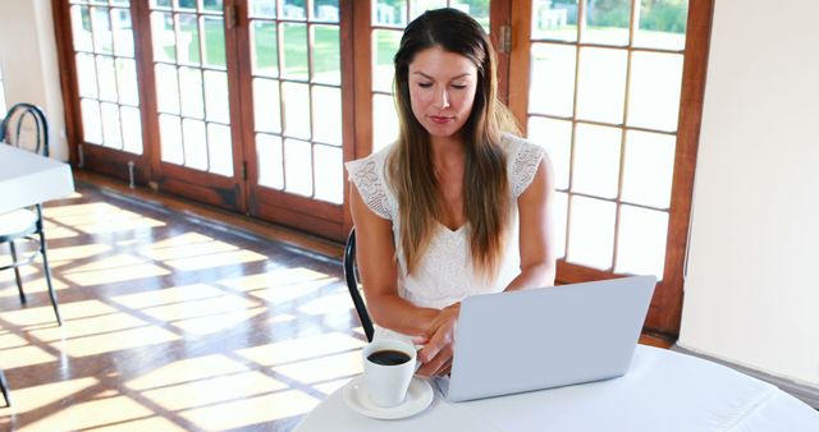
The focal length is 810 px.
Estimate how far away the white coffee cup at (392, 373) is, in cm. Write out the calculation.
Edges: (389, 339), (389, 407)
Physical span ≈ 9.9 cm
Span in the image = 407 - 339 = 68 px
Distance = focal length × physical span / span in the image = 810 × 9.9 / 68 = 117.9 cm
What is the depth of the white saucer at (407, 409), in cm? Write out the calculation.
Edges: (343, 398), (434, 398)
Physical span ≈ 13.6 cm
Span in the image = 434 - 343 = 91 px
Distance = focal length × physical span / span in the image = 810 × 13.6 / 91 = 121.1 cm
